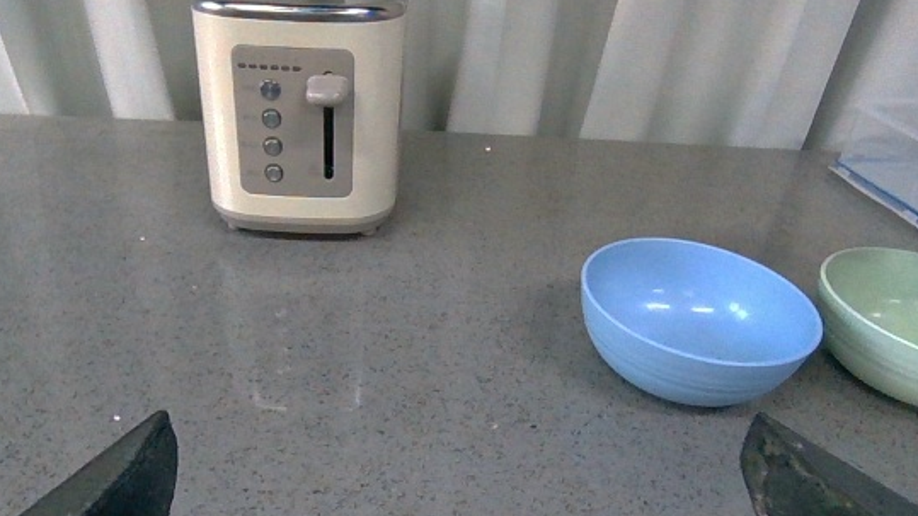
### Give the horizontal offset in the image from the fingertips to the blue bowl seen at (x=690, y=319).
190 mm right

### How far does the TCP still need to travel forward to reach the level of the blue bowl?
301 mm

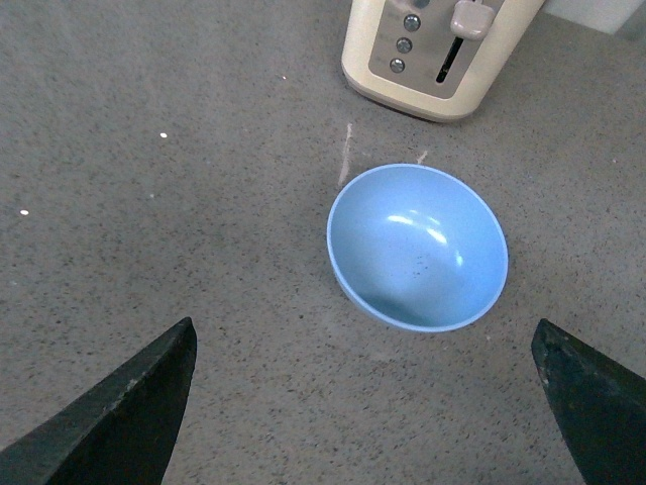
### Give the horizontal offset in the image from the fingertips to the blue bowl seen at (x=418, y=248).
73 mm right

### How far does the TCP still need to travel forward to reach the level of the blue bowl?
218 mm

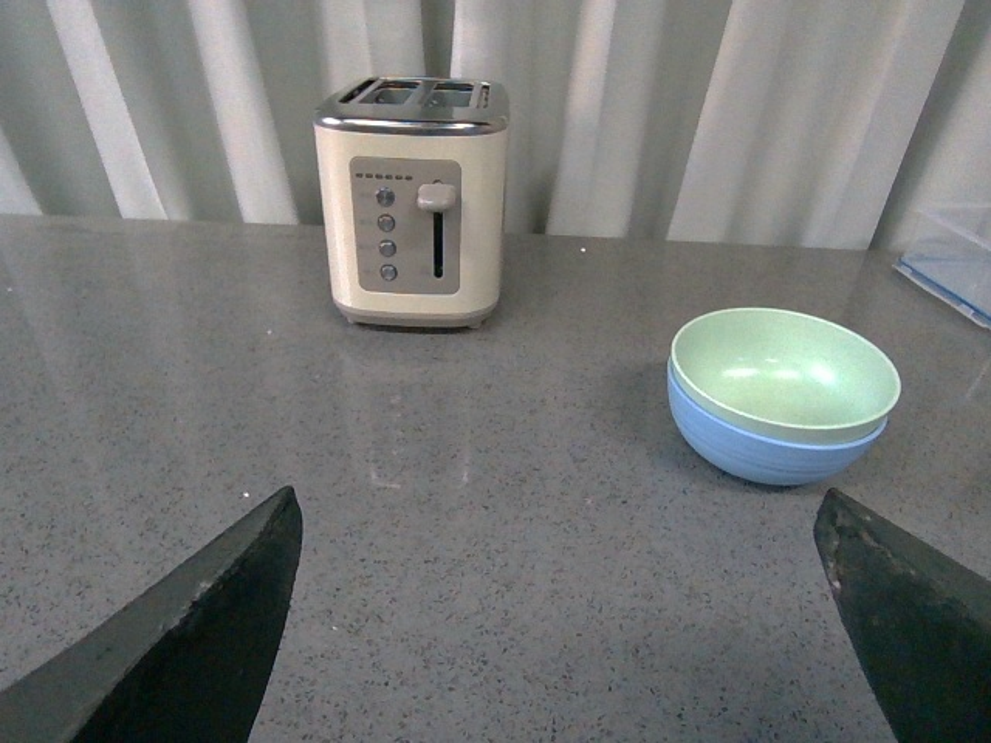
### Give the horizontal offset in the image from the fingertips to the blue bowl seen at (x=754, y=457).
143 mm right

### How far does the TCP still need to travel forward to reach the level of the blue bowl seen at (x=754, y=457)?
210 mm

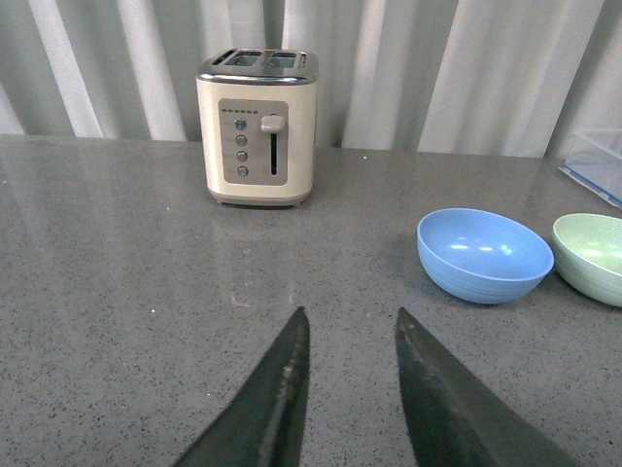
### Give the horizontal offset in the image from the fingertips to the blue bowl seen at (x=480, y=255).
188 mm right

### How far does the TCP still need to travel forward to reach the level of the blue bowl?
300 mm

